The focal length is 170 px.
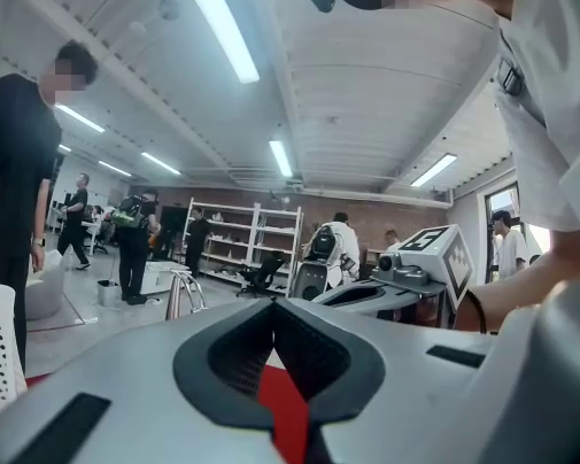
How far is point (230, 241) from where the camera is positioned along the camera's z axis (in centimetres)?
411.5

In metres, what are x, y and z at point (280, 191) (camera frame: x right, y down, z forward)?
(-0.235, -1.075, 4.490)

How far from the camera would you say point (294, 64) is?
1353 millimetres

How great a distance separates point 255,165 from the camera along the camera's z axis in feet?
13.046

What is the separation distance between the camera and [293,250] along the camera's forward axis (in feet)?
12.671

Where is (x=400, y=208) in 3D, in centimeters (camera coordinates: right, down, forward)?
(283.5, -54.8, 409.6)

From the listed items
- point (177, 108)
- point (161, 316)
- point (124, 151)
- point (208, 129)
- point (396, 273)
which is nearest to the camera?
point (396, 273)

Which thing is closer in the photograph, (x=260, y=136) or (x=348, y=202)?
(x=260, y=136)

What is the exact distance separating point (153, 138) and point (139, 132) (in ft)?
1.101

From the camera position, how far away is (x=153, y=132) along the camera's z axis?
2.604 m

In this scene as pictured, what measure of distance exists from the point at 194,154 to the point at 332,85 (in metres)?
3.382

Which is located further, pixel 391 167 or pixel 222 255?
pixel 222 255

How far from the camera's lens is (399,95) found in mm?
1538

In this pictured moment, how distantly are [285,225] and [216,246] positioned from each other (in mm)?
1876

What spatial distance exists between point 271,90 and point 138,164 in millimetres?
4799

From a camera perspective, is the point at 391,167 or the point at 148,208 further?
the point at 391,167

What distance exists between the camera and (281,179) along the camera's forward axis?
4207mm

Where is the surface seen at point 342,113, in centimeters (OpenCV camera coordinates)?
(75.2, -158.7, 200.7)

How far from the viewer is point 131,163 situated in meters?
3.776

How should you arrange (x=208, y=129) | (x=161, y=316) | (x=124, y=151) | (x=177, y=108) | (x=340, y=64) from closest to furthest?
(x=340, y=64), (x=161, y=316), (x=177, y=108), (x=208, y=129), (x=124, y=151)

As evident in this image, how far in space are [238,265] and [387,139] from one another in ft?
13.397

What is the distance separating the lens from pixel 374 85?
58.27 inches

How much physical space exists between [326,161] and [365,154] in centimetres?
80.7
